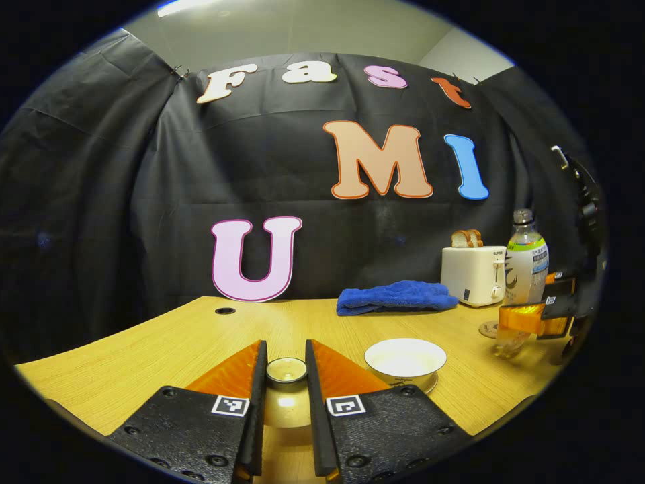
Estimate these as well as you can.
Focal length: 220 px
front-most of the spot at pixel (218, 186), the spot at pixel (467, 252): The spot at pixel (467, 252)
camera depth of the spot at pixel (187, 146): 60.2 centimeters
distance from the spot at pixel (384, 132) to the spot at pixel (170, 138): 77.6 centimeters
